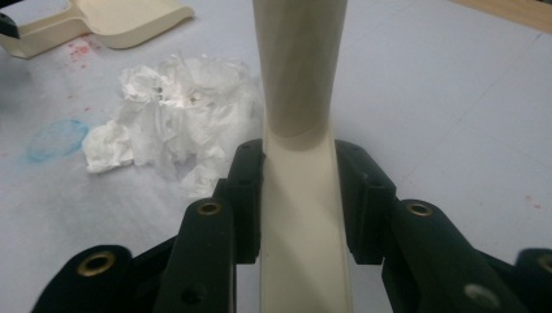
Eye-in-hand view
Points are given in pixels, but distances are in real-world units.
The straight-line distance between the spot at pixel (184, 170) and the spot at pixel (349, 94) is 14.7 centimetres.
As the crow flies, the spot at pixel (99, 131) to the spot at pixel (61, 125) is 4.1 centimetres.
Measured from the camera, the spot at pixel (152, 241) is 17.7 centimetres away.
